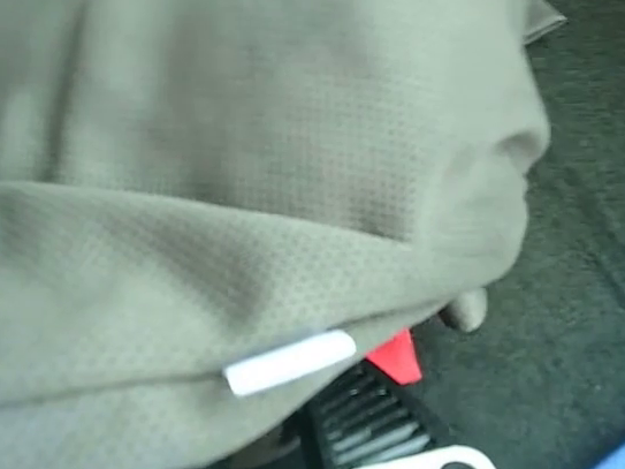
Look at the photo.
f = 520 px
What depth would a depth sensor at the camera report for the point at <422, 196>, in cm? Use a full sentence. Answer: The point at <422, 196> sits 11.7 centimeters from the camera.
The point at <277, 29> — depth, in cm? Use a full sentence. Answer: Looking through the camera, the point at <277, 29> is about 13.1 centimeters away.
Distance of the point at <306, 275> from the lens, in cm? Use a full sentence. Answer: In this image, the depth of the point at <306, 275> is roughly 10.3 centimeters.
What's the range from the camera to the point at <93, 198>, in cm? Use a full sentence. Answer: The distance between the camera and the point at <93, 198> comes out to 11.3 centimeters.
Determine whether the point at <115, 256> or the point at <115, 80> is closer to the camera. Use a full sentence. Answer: Between the point at <115, 80> and the point at <115, 256>, the nearer to the camera turns out to be the point at <115, 256>.
